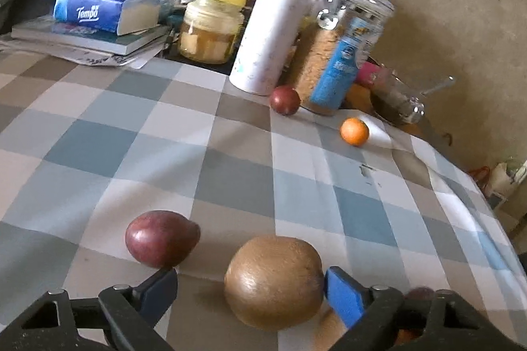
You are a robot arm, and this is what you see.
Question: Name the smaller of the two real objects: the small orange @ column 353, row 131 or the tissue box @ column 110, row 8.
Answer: small orange

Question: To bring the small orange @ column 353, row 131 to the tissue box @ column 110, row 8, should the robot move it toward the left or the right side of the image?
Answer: left

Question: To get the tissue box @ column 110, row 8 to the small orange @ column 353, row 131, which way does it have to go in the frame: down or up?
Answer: down

